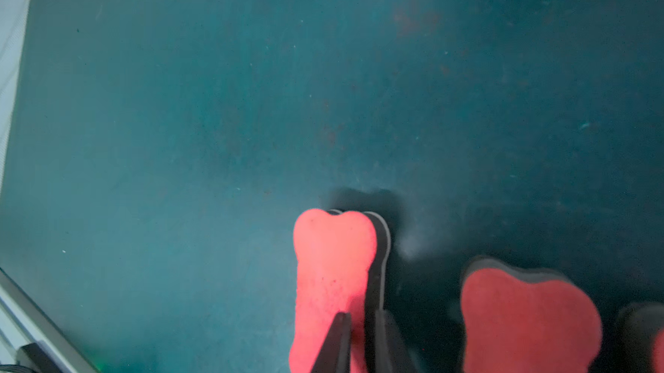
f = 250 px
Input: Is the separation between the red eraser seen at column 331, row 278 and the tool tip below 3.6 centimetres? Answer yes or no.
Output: yes
